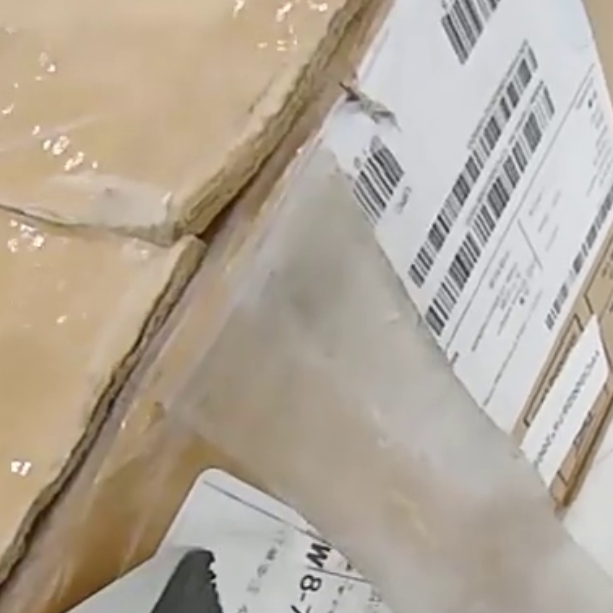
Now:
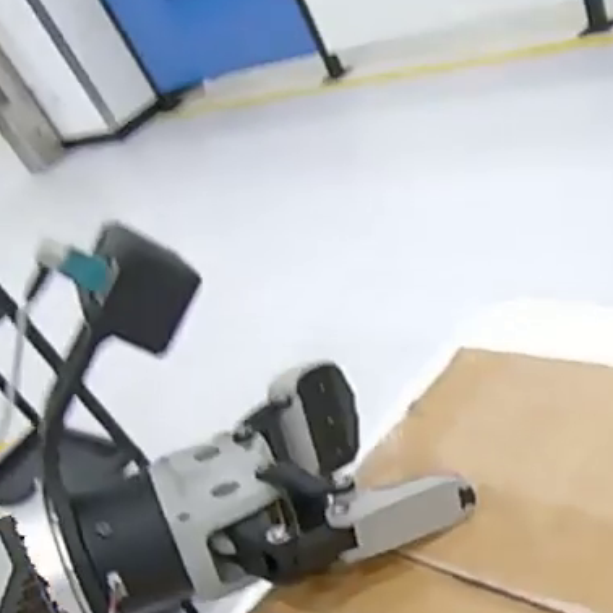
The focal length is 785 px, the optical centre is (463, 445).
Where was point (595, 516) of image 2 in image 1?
out of view
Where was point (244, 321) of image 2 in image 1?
hidden
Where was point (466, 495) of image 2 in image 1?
out of view
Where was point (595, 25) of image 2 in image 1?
out of view
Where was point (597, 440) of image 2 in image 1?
out of view
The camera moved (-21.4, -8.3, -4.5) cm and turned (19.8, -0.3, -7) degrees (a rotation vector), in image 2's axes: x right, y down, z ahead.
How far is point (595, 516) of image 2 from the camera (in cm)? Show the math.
Same point in image 1: out of view, so can't triangulate
Estimated depth ~ 29.3 cm
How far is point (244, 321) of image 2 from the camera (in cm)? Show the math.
Same point in image 1: hidden, so can't triangulate
Estimated depth ~ 234.0 cm
